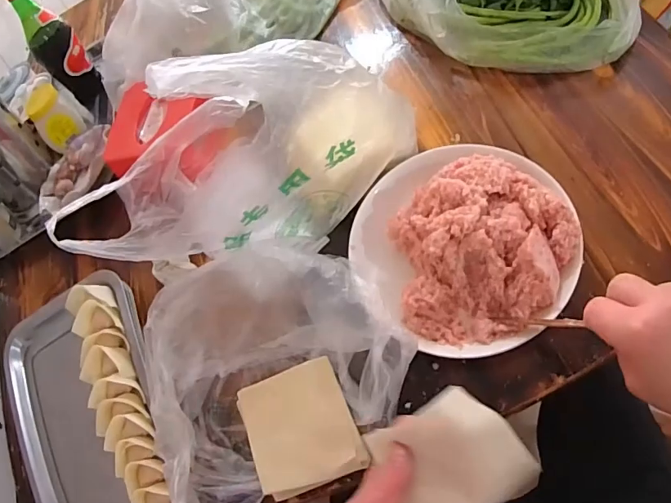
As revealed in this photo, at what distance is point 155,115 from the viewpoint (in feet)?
1.774

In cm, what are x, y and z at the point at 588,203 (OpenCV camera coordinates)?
(23.6, -4.1, 42.8)

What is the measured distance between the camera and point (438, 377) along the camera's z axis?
0.404 m

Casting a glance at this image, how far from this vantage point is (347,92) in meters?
0.351

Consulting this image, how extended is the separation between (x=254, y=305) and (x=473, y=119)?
0.293 metres

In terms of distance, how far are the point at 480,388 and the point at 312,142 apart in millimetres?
236

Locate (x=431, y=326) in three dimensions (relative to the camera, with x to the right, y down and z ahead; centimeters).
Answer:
(7.6, 6.2, 40.3)

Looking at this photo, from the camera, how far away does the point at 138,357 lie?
459mm

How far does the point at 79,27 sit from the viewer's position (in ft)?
2.779

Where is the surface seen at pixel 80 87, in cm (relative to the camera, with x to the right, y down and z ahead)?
(-42.2, -23.6, 69.9)

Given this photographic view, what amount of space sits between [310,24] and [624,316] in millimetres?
531

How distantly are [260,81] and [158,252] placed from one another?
0.188 meters

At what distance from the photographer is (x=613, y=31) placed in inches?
18.41

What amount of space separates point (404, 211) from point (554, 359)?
0.180 m

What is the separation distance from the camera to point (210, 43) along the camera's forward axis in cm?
54.8

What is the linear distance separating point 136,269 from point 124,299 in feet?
0.191

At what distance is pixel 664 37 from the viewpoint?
0.485 meters

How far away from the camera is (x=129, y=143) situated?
520 millimetres
